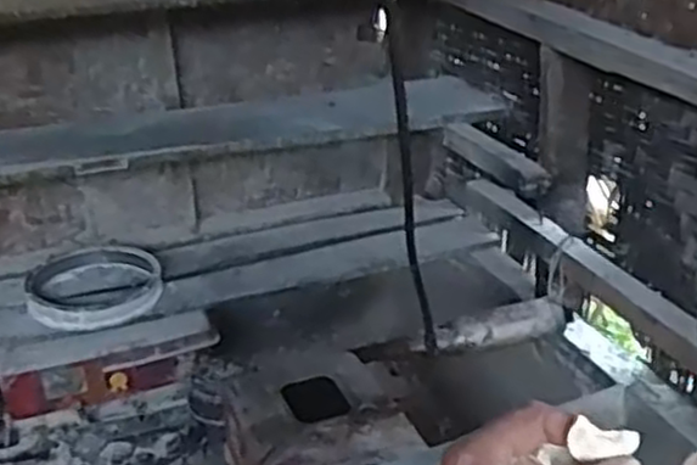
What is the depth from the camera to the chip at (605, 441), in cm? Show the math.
Edge pixels: (567, 433), (634, 454)
Physical span across the line of sight: about 3.3 cm
Span in the image = sqrt((634 - 567)^2 + (454 - 433)^2) = 70 px
Focal length: about 860 px
Distance = focal length * physical span / span in the image = 860 * 3.3 / 70 = 40.5 cm
